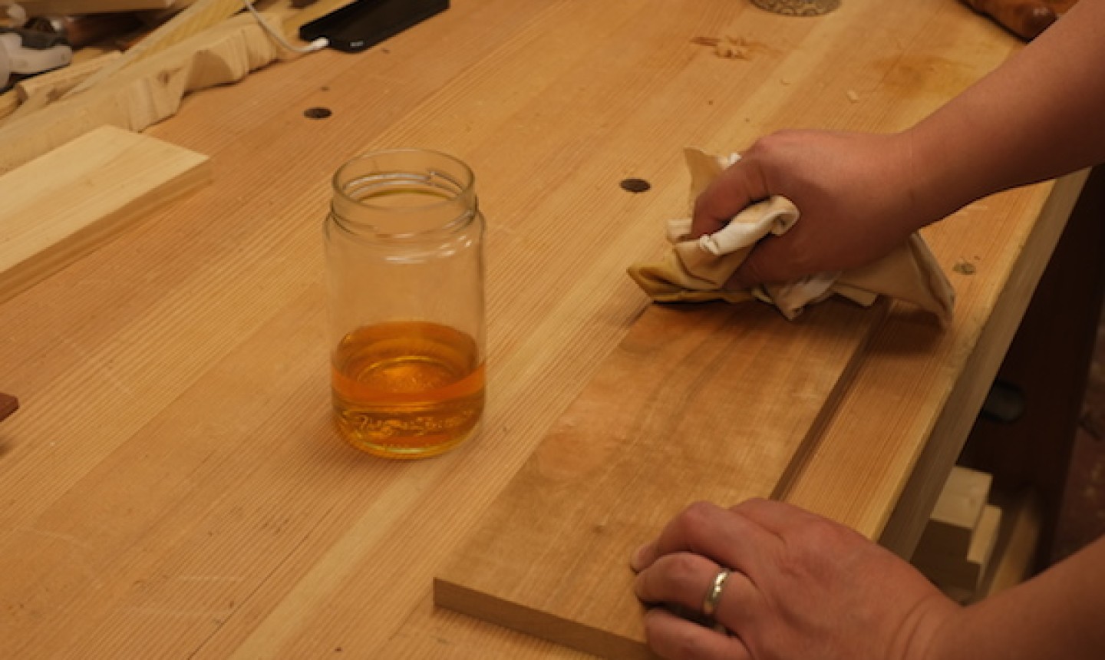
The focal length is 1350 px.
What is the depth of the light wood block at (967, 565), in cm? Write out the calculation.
Endpoints: (992, 505), (957, 600)
Real size ≈ 12.3 cm
Apparent size = √((992 - 957)² + (600 - 505)²) = 101 px
Depth = focal length × real size / apparent size = 1350 × 12.3 / 101 = 164.4 cm
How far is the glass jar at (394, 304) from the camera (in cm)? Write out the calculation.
Endpoints: (402, 150), (408, 460)
Real size ≈ 19.5 cm
Apparent size = √((408 - 402)² + (460 - 150)²) = 310 px
Depth = focal length × real size / apparent size = 1350 × 19.5 / 310 = 84.9 cm
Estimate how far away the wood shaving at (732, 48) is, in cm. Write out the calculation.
Endpoints: (715, 46), (750, 50)
Real size ≈ 3.6 cm
Apparent size = √((750 - 715)² + (50 - 46)²) = 35 px
Depth = focal length × real size / apparent size = 1350 × 3.6 / 35 = 138.9 cm
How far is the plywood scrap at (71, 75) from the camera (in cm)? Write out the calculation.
Endpoints: (10, 91), (119, 52)
Real size ≈ 10.5 cm
Apparent size = √((119 - 10)² + (91 - 52)²) = 116 px
Depth = focal length × real size / apparent size = 1350 × 10.5 / 116 = 122.2 cm
